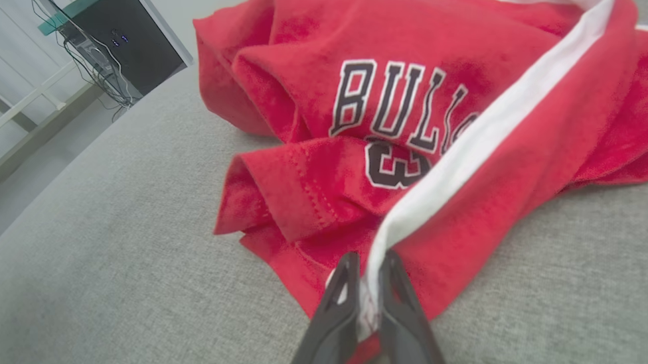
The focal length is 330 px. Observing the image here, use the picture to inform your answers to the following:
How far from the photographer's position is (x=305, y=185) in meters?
0.098

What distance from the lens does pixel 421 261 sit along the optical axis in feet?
0.291

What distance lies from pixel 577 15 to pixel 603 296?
10.1 centimetres

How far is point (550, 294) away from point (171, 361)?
13.8 centimetres

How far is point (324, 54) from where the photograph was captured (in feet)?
0.327

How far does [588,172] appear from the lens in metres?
0.089

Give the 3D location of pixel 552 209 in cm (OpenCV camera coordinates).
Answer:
(7.1, 0.8, 9.4)

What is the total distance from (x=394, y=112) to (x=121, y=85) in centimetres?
212.4

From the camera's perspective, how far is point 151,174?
10.17 inches

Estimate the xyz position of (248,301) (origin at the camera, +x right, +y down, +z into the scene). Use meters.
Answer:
(-0.030, 0.047, 0.128)

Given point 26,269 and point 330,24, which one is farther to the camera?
point 26,269

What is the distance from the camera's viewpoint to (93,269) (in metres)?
0.205

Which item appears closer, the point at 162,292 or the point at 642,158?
the point at 642,158

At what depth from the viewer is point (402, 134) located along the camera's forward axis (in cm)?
9.8

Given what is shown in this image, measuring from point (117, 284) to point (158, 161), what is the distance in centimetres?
11.3

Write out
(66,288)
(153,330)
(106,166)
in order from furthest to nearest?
1. (106,166)
2. (66,288)
3. (153,330)

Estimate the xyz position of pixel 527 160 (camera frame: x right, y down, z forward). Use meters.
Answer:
(0.053, -0.006, 0.082)

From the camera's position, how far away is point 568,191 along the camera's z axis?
0.096m

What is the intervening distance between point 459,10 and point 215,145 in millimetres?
179

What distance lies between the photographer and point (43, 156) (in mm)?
2230

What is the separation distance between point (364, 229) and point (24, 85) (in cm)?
290.0

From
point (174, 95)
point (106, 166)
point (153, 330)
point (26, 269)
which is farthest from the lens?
point (174, 95)

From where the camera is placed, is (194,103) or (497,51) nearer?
(497,51)
